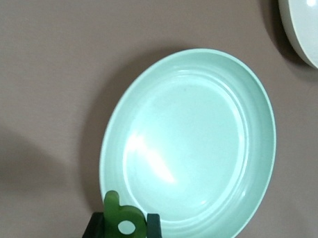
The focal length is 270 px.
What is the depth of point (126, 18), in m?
0.23
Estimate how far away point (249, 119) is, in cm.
29.0
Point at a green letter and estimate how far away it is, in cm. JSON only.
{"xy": [124, 220], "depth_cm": 16.0}
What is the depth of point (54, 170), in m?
0.21
